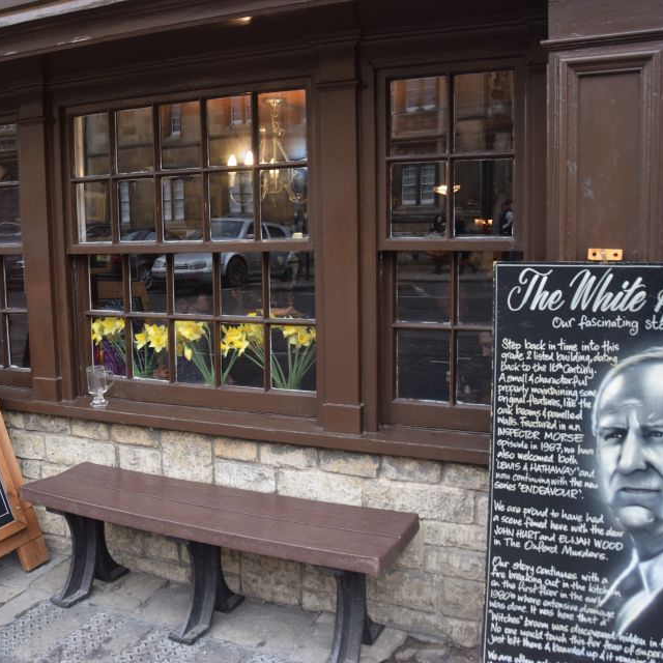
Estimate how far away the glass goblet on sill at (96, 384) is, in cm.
439.5
